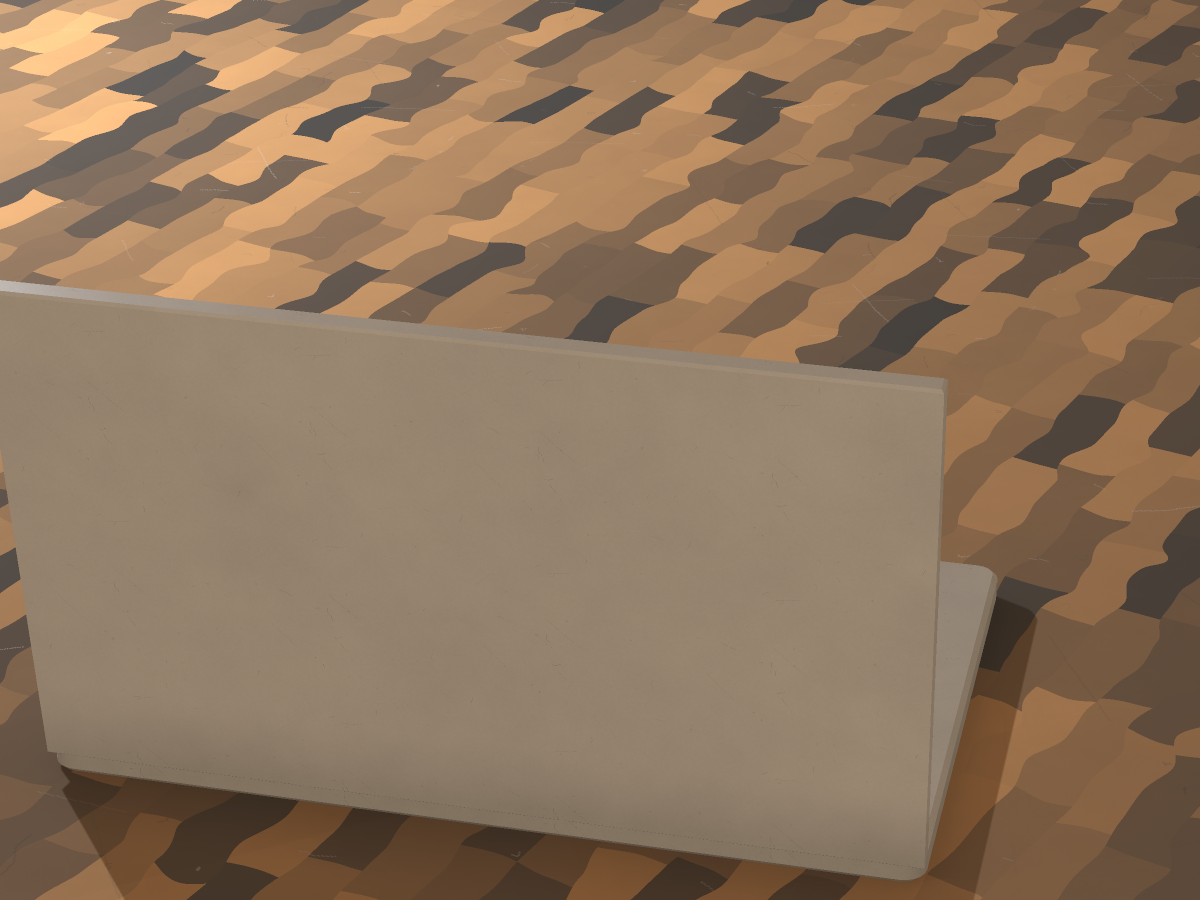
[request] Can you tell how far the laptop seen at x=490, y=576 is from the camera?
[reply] About 106.0 centimeters.
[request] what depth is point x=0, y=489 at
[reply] About 134.8 centimeters.
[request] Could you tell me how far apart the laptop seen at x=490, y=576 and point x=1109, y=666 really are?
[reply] About 28.3 centimeters.
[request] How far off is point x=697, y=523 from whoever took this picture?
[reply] About 102.9 centimeters.
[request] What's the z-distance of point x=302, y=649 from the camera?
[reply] About 109.6 centimeters.
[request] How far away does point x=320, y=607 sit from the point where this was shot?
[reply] About 108.4 centimeters.
